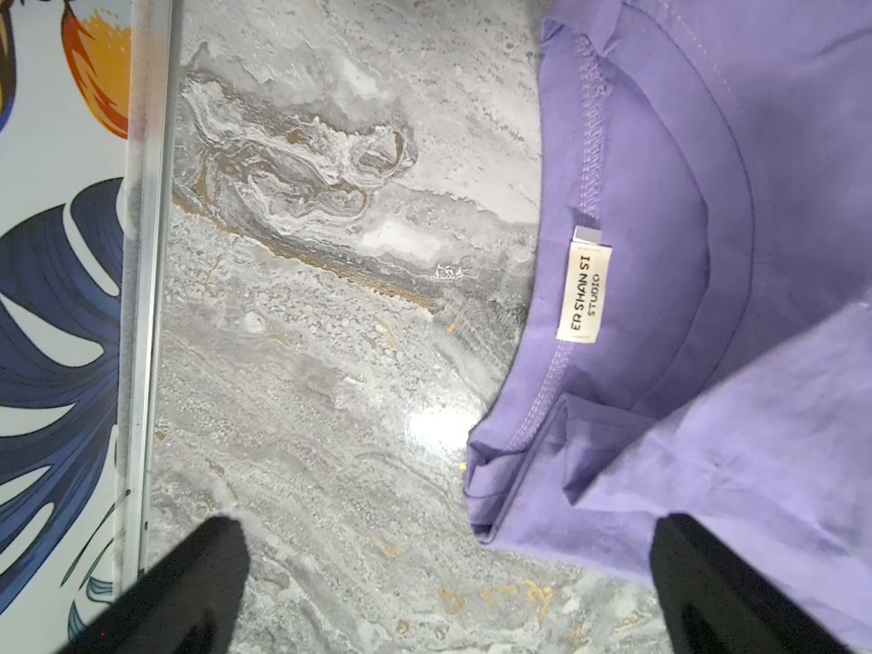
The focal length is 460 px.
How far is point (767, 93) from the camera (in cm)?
17.1
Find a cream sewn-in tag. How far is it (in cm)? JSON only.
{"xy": [590, 257], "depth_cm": 19.2}
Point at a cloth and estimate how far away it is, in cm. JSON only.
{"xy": [834, 72], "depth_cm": 16.6}
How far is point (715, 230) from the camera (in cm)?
18.4
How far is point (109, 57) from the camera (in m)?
0.232
